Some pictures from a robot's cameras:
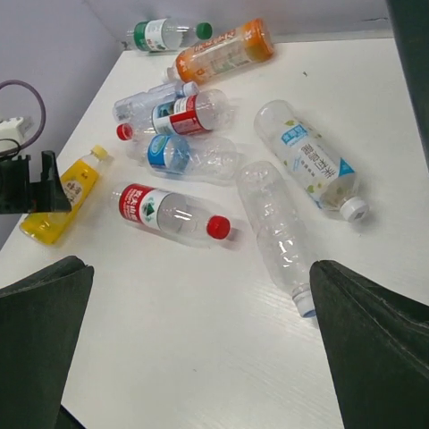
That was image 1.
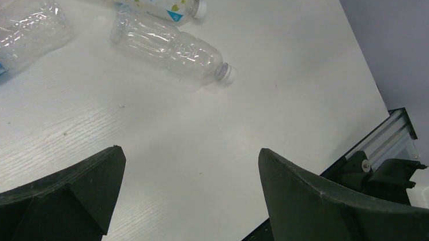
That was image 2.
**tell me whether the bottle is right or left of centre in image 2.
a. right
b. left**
b. left

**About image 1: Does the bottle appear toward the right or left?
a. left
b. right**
b. right

